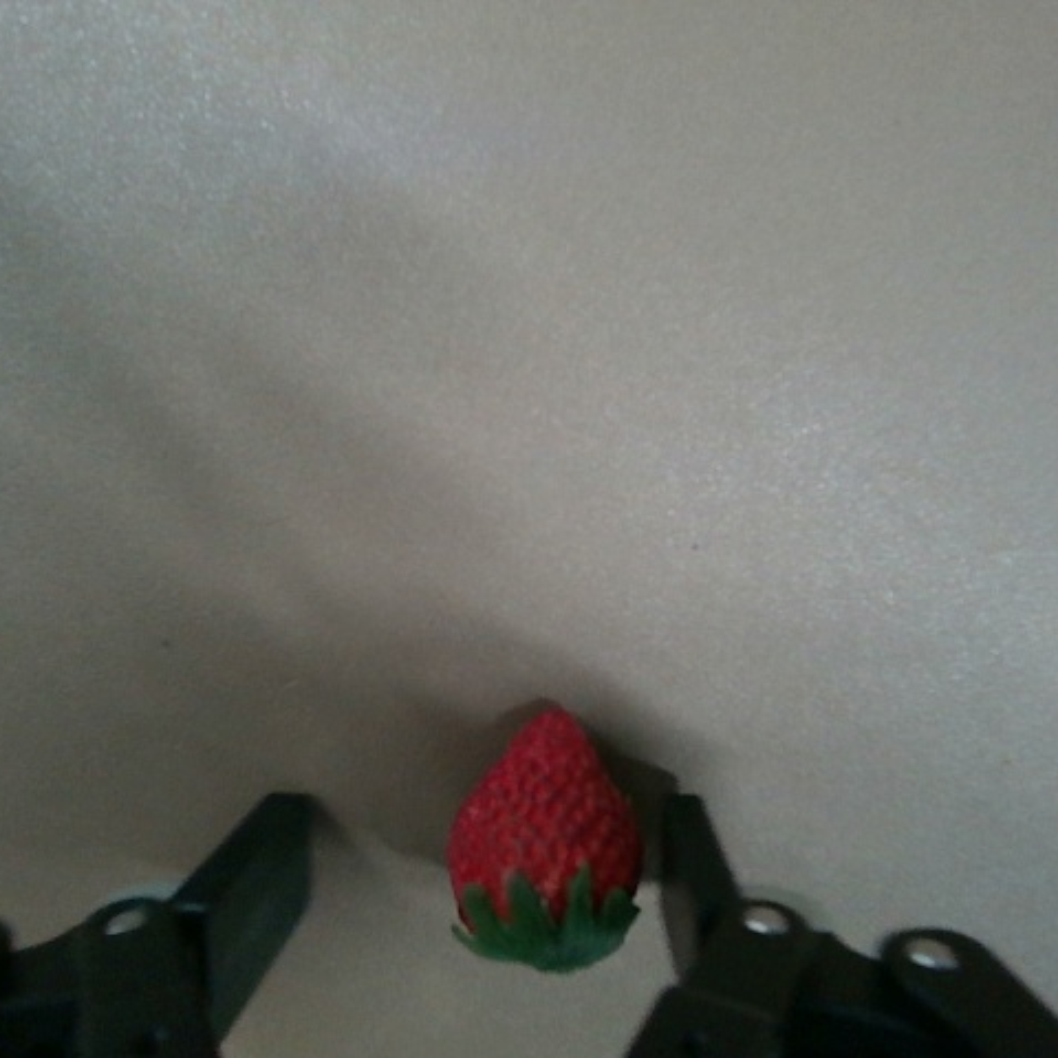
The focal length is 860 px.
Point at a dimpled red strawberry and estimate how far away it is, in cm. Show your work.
Location: (543, 847)
Edge pixels: (533, 964), (560, 708)
Span in pixels = √((560 − 533)² + (964 − 708)²) = 257 px
Physical span ≈ 3.8 cm
Depth = focal length × physical span / span in pixels = 860 × 3.8 / 257 = 12.7 cm
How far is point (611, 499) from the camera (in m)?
0.136
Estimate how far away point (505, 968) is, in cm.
14.9
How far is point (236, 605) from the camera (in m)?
0.135
